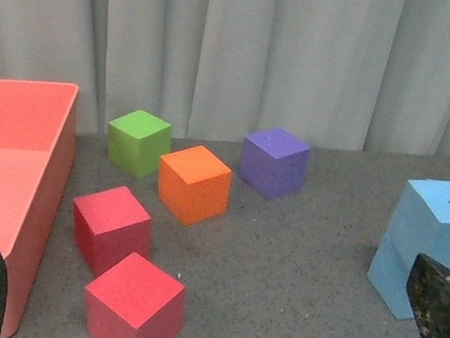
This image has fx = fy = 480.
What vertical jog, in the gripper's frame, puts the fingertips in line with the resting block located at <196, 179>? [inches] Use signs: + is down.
7.6
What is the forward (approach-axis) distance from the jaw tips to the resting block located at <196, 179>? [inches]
14.9
